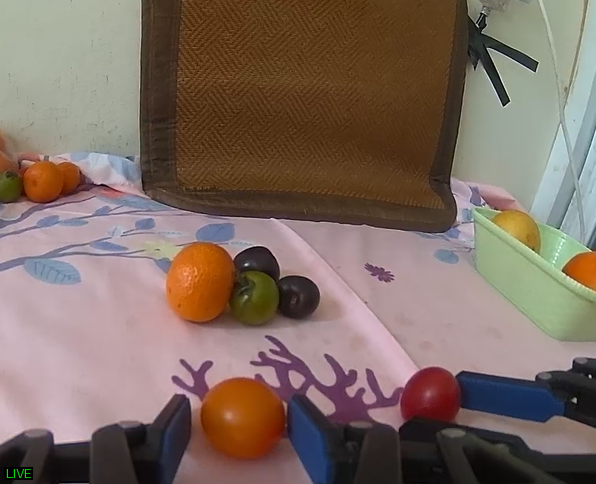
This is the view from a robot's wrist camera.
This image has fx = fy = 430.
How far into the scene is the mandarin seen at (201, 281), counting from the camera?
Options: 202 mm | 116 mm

202 mm

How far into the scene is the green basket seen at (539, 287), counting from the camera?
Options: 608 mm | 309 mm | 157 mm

309 mm

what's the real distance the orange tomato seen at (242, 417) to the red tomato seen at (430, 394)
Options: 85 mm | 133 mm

85 mm

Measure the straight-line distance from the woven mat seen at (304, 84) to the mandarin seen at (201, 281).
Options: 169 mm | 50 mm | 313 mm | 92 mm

313 mm

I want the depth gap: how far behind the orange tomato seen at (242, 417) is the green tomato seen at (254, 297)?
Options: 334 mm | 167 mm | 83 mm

83 mm

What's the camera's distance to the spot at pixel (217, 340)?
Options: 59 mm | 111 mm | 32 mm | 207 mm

207 mm

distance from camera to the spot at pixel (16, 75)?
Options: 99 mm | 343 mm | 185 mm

343 mm

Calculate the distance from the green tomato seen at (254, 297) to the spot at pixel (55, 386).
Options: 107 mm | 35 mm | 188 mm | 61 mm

107 mm

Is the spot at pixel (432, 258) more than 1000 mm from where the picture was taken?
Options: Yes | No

No

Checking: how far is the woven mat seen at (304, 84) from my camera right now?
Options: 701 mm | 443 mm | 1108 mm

443 mm

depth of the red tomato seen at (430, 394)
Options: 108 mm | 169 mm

169 mm

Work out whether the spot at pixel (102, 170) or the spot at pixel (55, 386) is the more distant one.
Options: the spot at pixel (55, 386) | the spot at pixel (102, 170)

the spot at pixel (102, 170)

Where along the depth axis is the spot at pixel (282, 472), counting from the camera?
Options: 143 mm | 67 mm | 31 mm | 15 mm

143 mm

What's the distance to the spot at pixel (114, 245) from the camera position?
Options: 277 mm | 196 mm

277 mm

